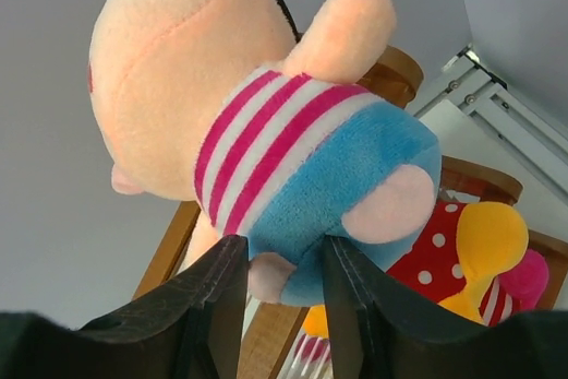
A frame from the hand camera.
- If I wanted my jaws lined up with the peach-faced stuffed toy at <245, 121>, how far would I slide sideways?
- Close to 0.010 meters to the left.
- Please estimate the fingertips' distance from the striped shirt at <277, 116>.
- The gap is 0.042 meters.
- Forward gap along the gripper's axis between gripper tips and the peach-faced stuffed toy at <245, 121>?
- It's 0.028 meters.
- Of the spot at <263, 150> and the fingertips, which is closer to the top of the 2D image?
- The spot at <263, 150> is nearer the top of the 2D image than the fingertips.
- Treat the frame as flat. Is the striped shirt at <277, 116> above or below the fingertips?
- The striped shirt at <277, 116> appears above the fingertips in the frame.
